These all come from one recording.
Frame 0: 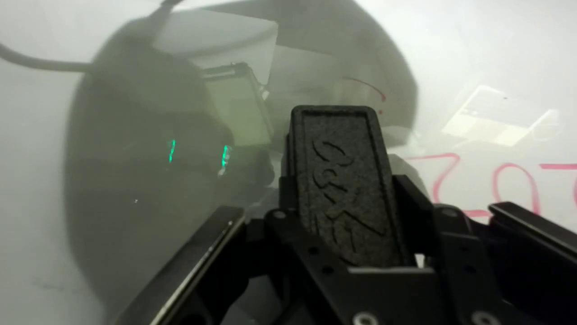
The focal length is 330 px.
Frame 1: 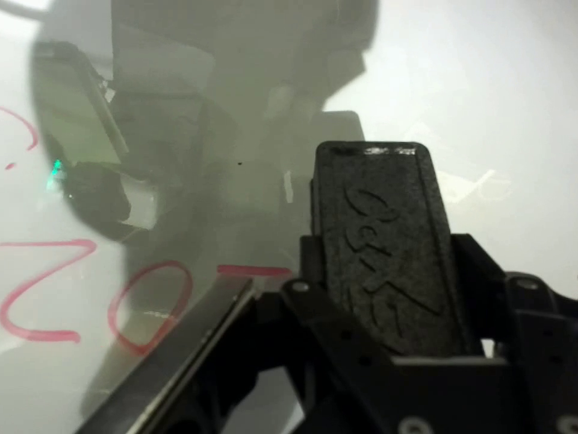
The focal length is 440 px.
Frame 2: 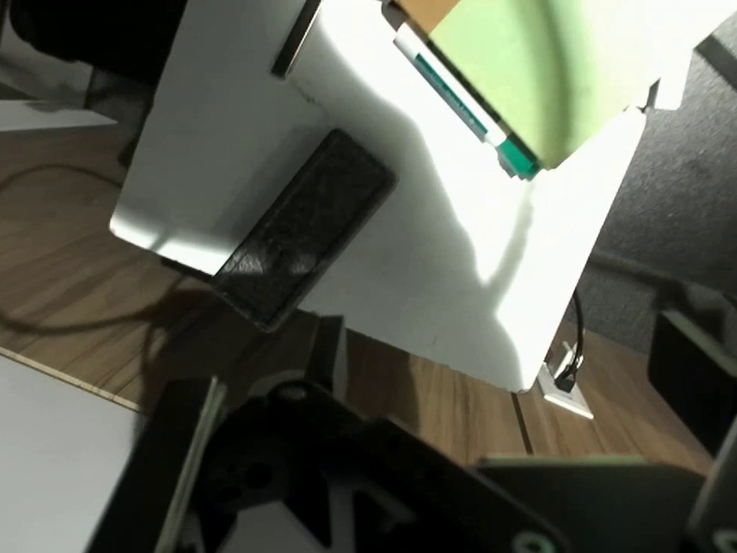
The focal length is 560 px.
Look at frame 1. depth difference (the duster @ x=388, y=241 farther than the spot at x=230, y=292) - 3.6 cm
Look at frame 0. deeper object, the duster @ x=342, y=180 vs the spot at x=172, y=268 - The duster @ x=342, y=180
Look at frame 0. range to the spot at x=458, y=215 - 12.4 cm
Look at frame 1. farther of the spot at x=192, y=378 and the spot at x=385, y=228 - The spot at x=385, y=228
